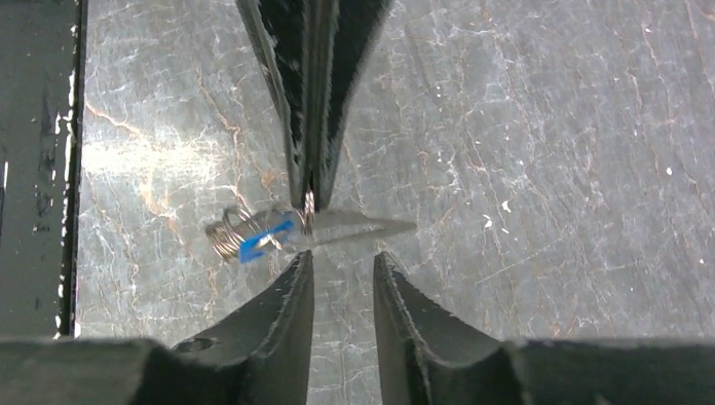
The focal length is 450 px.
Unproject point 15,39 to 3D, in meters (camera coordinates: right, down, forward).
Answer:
(-0.248, -0.118, 0.317)

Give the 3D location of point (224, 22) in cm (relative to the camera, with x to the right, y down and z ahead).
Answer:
(-10.9, -14.8, 36.4)

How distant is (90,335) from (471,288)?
0.973 ft

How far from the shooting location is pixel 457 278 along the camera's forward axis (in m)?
0.383

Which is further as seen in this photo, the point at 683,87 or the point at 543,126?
the point at 683,87

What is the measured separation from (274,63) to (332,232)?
10.08 inches

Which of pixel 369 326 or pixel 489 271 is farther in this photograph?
pixel 489 271

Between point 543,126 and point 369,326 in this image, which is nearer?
point 369,326

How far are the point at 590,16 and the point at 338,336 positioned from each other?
415 millimetres

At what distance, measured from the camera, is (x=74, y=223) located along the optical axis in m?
0.311

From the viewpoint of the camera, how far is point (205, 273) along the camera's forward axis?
329 mm

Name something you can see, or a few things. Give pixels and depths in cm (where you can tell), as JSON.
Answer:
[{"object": "key", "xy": [363, 228], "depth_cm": 36.7}, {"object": "blue tag", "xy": [260, 246]}]

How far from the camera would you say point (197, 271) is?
327 mm

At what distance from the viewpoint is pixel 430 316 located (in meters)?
0.090

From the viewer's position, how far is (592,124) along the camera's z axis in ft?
1.473

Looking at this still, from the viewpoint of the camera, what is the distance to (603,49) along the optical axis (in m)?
0.468

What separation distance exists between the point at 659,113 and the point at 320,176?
482 millimetres

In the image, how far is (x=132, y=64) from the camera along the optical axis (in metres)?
0.338
